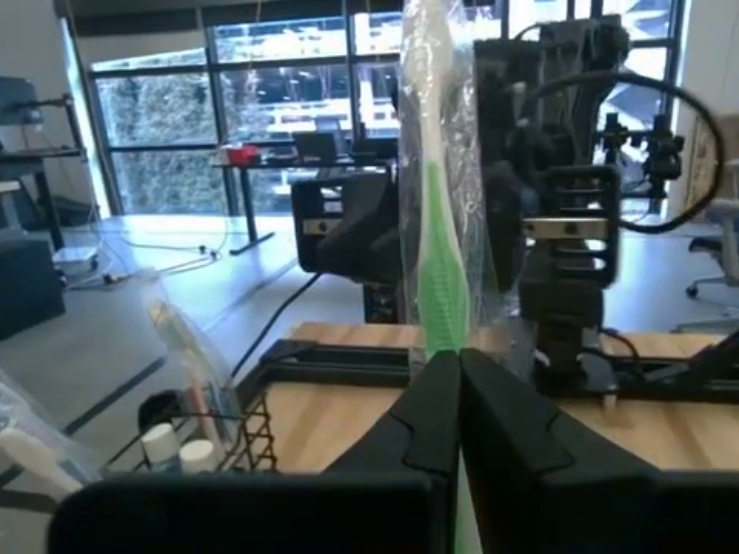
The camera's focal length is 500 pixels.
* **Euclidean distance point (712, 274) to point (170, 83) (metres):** 4.85
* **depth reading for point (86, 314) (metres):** 3.44
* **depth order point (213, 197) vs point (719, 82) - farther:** point (213, 197)
